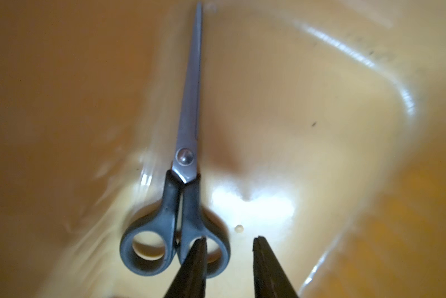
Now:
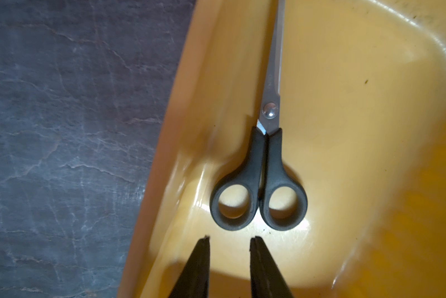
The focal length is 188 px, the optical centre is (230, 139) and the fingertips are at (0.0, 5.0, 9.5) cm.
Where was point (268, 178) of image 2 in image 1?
[184, 227]
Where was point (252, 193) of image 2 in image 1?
[165, 240]
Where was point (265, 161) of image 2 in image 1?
[180, 209]
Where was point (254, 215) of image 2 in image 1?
[170, 261]
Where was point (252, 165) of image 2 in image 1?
[165, 213]
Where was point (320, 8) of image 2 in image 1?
[256, 38]
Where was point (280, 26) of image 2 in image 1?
[195, 60]
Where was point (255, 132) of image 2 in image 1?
[168, 178]
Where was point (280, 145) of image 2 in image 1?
[199, 193]
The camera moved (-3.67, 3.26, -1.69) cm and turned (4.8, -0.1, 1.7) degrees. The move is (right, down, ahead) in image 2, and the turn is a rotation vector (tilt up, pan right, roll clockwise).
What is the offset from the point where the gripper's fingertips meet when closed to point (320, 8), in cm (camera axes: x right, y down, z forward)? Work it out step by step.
In image 1: (256, 38)
Lens distortion: small
With the camera's turn undone = (256, 38) rotated by (-4.8, 0.1, -1.7) degrees = (253, 57)
Disparity in x = 253 − 320 = -67 px
Pixels from centre = 253 − 230 = 23 px
Depth = (focal length × move right − pixels from centre × move ahead) / disparity = (188 × (-3.67) − 23 × (-1.69)) / (-67) = (-689.96 − (-38.87)) / (-67) = -651.09 / (-67) = 9.7 cm
Right of the camera ≈ 4.7 cm
Down from the camera ≈ -6.3 cm
Offset = (right, down, depth) − fingertips = (4.7, -6.3, 9.7) − (0.0, 5.0, 9.5) = (4.7, -11.3, 0.2) cm
Between the fingers? no
